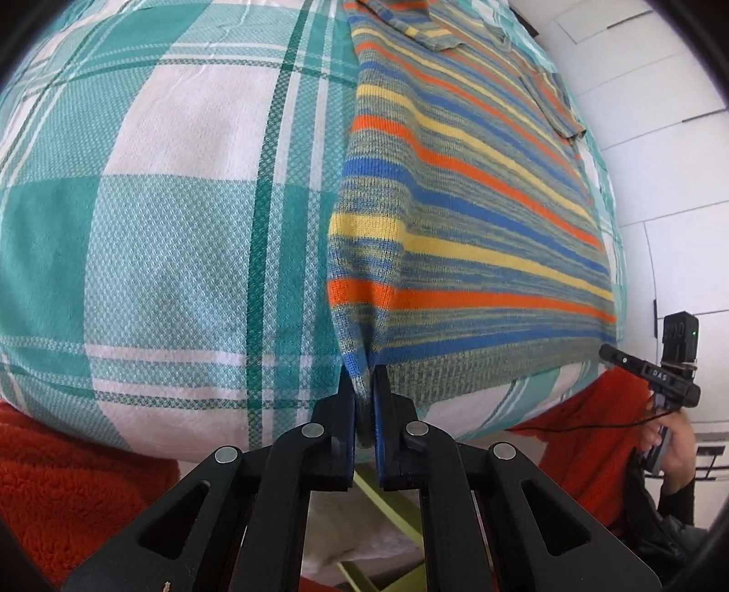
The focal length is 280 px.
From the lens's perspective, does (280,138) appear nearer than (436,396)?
Yes

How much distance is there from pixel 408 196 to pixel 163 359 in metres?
0.136

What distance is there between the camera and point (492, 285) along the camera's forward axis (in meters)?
0.166

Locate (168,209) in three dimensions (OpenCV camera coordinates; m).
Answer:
(-0.078, -0.037, 0.090)

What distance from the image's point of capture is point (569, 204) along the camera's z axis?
0.796 ft

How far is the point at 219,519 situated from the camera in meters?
0.043

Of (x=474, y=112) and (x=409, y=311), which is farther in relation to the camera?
(x=474, y=112)

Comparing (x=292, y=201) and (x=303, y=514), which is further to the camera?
(x=292, y=201)

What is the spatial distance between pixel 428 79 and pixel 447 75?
0.119ft

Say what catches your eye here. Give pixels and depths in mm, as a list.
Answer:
- checked bedspread [159,205]: 88 mm
- striped sweater [455,191]: 155 mm

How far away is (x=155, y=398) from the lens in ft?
0.302

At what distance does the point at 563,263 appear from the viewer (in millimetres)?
219

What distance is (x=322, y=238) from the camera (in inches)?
4.67

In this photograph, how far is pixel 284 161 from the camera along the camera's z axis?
0.365 ft

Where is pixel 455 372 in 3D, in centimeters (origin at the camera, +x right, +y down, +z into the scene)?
(5.6, 4.2, 15.6)

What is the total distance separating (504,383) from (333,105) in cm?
21.2

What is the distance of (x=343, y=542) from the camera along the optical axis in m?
0.430

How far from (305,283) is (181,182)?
71 mm
